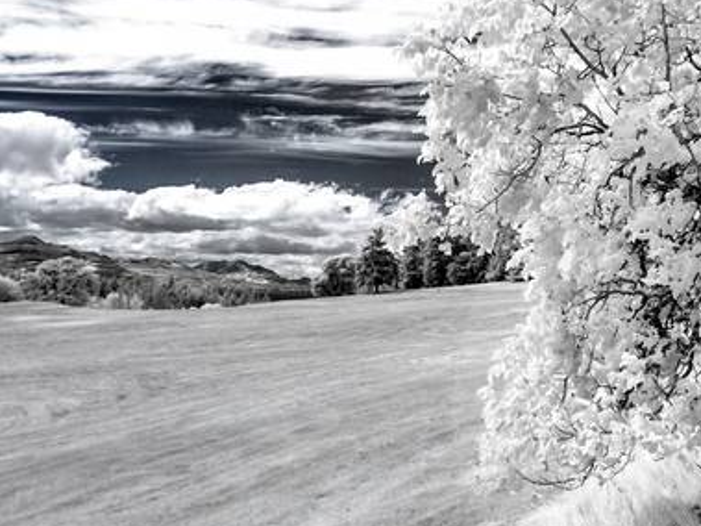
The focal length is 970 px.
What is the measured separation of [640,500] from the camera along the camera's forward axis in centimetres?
1202

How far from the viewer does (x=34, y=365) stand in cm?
4073

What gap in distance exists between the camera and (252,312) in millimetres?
58507

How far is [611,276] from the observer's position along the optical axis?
8925mm

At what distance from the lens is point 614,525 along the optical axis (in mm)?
11517

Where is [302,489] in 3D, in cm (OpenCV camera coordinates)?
(-82, 411, 1887)

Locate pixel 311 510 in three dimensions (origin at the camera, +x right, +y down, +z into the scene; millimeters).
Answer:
(-587, 4069, 17147)

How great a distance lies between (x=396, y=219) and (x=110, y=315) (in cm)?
5106

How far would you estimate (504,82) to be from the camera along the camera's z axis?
894 cm

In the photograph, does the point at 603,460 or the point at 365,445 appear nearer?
the point at 603,460

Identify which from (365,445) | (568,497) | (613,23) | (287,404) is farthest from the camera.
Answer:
(287,404)

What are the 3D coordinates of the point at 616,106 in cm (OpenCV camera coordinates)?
(230, -134, 814)

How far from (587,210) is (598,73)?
1311 mm

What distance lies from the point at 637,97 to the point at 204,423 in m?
21.5

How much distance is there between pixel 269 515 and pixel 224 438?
8.24m

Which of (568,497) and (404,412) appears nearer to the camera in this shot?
(568,497)

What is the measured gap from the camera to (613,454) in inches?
396

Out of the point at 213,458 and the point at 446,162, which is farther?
the point at 213,458

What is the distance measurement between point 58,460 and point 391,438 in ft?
27.1

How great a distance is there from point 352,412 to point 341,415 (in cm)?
39

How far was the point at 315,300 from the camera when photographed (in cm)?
6372

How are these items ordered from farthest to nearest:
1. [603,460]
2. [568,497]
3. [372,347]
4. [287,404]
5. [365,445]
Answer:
[372,347] → [287,404] → [365,445] → [568,497] → [603,460]

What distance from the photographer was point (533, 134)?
9.40 metres
